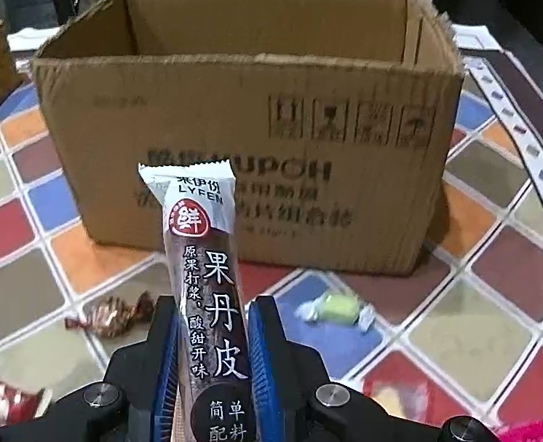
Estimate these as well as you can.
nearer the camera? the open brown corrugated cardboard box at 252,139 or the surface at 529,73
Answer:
the open brown corrugated cardboard box at 252,139
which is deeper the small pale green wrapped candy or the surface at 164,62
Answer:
the small pale green wrapped candy
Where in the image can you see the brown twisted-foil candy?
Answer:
113,314
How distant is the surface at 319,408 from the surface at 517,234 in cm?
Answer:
approximately 29.8 centimetres
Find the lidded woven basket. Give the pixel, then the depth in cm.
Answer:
not visible
